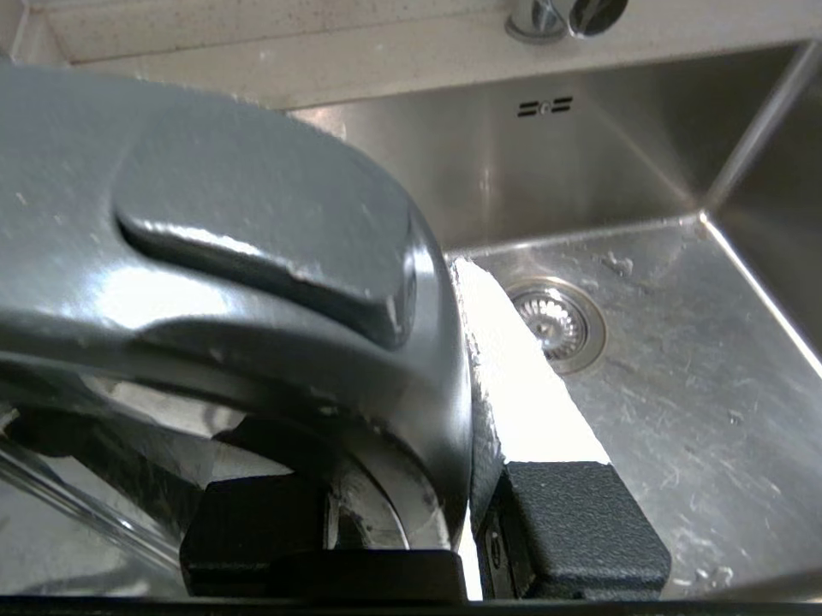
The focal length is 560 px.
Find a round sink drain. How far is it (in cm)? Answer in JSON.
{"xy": [559, 313], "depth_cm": 58.0}
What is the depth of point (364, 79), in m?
0.461
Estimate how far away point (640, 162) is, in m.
0.566
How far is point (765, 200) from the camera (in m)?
0.566
